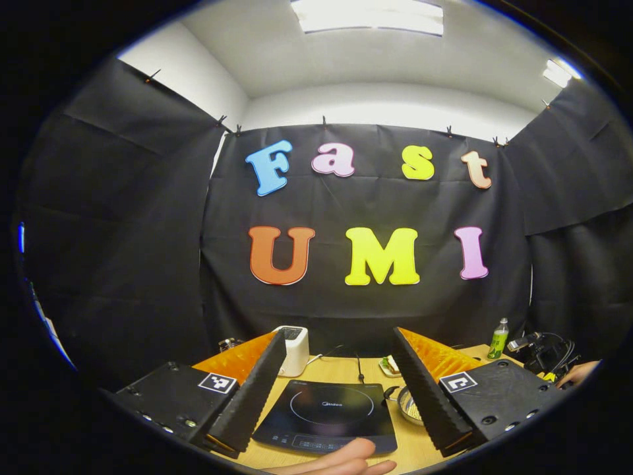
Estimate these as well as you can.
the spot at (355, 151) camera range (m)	1.05
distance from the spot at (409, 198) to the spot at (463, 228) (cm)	33
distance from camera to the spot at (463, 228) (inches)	34
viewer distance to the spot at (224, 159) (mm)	1098
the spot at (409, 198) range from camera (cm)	97
